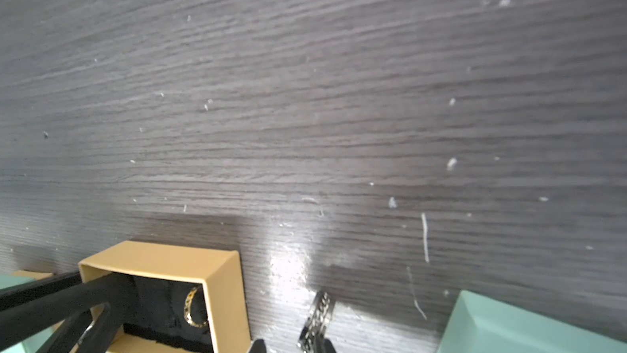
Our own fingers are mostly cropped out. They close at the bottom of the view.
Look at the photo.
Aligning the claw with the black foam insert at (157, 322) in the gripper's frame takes 7.3 centimeters left and 2.6 centimeters down.
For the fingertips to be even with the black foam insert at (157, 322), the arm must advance 3.2 centimeters.
